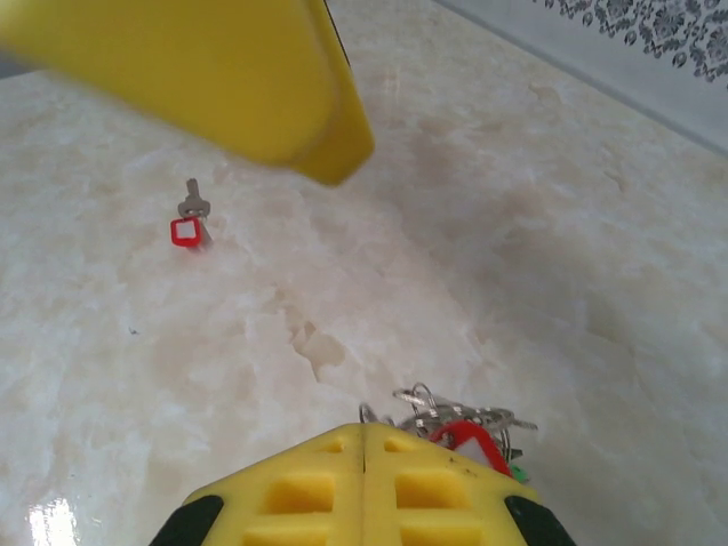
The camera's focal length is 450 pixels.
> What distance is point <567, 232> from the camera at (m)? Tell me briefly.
The depth of point <567, 232> is 0.364 m.
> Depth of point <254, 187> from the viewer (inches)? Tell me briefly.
Point <254, 187> appears at a camera distance of 15.7 in.
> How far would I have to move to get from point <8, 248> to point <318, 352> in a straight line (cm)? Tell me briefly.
Between point <8, 248> and point <318, 352>, the distance is 26.9 cm.
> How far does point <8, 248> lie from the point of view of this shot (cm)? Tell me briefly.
The camera sees point <8, 248> at a depth of 35.3 cm.
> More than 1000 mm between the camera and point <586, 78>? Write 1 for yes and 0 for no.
0
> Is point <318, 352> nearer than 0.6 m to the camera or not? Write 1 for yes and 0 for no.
1
